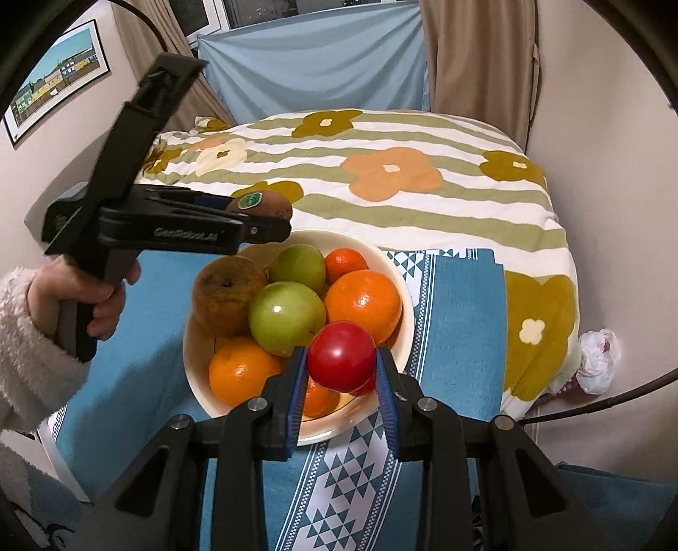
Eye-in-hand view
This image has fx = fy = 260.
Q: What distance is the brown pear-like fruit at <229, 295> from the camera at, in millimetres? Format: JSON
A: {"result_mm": 184}
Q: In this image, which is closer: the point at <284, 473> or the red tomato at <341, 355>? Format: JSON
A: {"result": "red tomato at <341, 355>"}
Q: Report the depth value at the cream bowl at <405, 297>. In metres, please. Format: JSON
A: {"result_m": 0.196}
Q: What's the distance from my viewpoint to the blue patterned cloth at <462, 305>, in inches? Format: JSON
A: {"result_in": 8.5}
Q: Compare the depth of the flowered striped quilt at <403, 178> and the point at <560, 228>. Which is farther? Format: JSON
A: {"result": "flowered striped quilt at <403, 178>"}
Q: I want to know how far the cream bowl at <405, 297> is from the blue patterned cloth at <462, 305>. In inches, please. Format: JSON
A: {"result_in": 2.5}
